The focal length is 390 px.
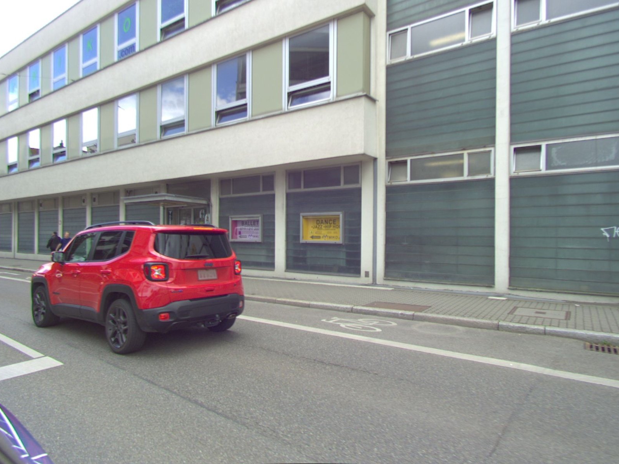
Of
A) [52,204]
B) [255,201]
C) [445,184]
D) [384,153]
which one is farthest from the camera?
[52,204]

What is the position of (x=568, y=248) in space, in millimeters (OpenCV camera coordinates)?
(5865, 350, 8655)

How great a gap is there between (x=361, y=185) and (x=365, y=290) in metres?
3.18

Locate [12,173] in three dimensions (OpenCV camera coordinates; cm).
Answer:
(-2026, -390, 2655)

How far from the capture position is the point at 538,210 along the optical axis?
8.94 meters

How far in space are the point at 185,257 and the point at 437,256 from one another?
7634mm

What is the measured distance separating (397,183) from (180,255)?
25.2 feet

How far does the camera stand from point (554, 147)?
876 centimetres

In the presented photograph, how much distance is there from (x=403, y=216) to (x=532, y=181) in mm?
3282

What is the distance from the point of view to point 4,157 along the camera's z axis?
85.6 ft

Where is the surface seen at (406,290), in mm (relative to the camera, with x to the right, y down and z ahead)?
(2460, 1459, 9787)

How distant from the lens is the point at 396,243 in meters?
11.0

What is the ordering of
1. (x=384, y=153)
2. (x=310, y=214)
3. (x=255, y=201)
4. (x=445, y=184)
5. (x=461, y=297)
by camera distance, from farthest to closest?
(x=255, y=201), (x=310, y=214), (x=384, y=153), (x=445, y=184), (x=461, y=297)

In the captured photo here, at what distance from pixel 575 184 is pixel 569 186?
127mm

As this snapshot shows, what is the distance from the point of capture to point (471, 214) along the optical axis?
983cm

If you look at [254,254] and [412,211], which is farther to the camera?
[412,211]

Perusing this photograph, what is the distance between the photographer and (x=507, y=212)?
924cm

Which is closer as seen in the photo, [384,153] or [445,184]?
[445,184]

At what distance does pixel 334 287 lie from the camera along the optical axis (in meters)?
11.0

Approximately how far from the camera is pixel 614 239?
8204 mm

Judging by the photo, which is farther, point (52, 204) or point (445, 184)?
point (52, 204)

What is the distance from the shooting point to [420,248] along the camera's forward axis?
34.8ft

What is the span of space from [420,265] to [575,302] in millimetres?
3655
